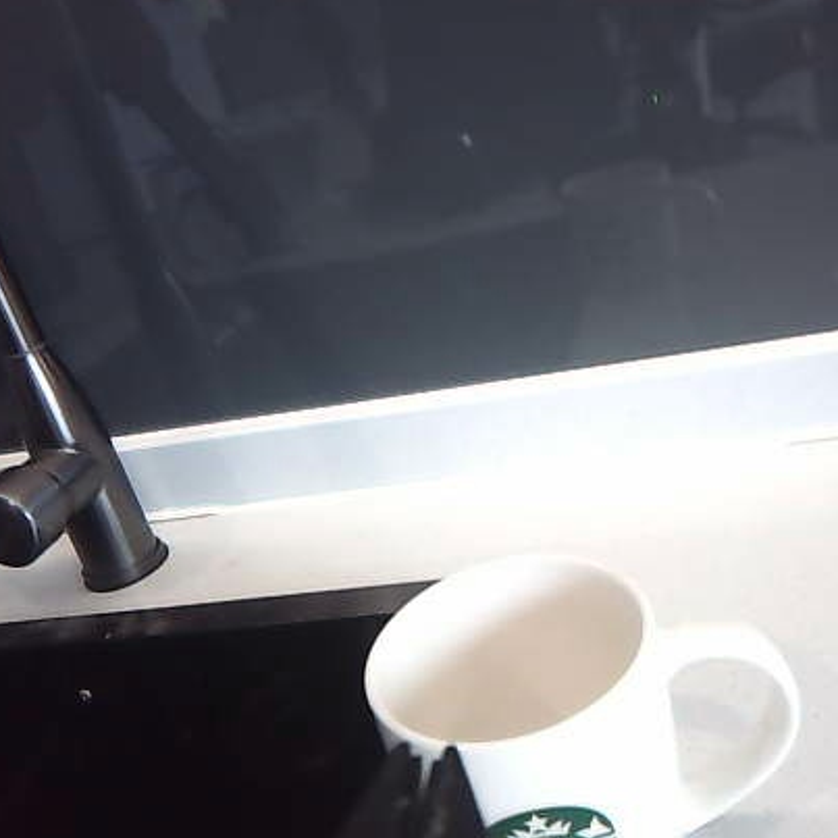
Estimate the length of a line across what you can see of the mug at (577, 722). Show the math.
Actual span ~ 11.5 cm
Opposite edges: (421, 592), (701, 825)
Apparent span = sqrt((701 - 421)**2 + (825 - 592)**2) = 364 px
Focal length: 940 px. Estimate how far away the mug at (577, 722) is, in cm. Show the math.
Distance from the camera = focal length * actual span / apparent span = 940 * 11.5 / 364 = 29.7 cm
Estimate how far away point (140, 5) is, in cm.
47.9
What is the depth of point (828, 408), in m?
0.507
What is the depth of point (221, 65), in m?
0.487
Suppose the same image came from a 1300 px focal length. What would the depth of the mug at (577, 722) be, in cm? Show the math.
Distance from the camera = focal length * actual span / apparent span = 1300 * 11.5 / 364 = 41.1 cm
